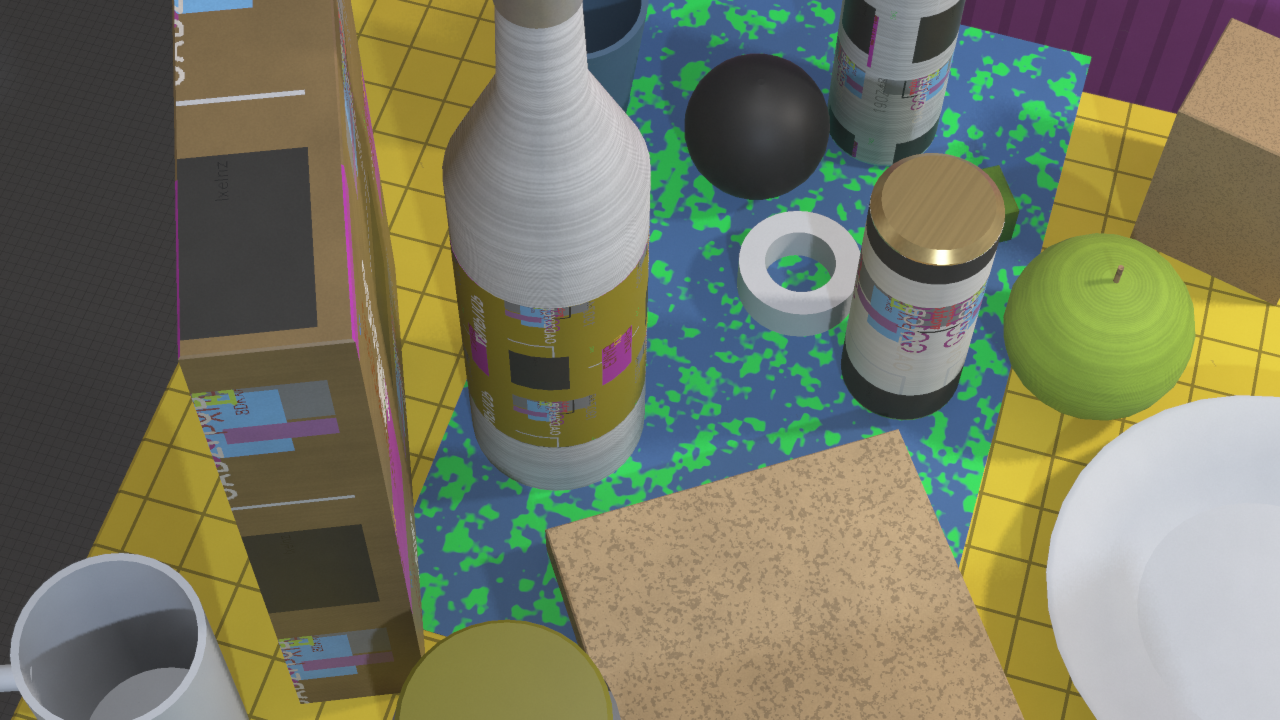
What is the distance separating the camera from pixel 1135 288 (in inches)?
34.63

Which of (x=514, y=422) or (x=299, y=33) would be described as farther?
(x=514, y=422)

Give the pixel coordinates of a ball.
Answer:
[756,126]

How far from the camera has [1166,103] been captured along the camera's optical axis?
58.91 inches

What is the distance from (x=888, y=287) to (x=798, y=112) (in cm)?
12.9

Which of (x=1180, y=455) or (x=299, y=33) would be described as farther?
(x=1180, y=455)

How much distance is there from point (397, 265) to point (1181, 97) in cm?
72.7

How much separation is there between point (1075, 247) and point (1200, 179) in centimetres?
7.3

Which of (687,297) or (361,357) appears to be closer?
(361,357)

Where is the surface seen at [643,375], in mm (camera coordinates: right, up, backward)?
(1, -6, -884)

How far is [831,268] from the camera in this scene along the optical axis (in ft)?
3.160

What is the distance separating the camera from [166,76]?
203.9cm

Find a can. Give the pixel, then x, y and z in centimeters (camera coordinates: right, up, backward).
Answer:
(920, 283), at (11.0, 3.0, -83.1)

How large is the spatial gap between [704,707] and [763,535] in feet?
0.262

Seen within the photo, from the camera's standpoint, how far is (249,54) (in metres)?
0.677

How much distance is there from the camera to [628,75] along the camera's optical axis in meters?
0.959

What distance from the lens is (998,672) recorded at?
85.0cm

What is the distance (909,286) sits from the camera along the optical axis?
836 mm

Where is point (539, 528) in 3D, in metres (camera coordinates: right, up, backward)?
(-0.043, -0.072, -0.903)
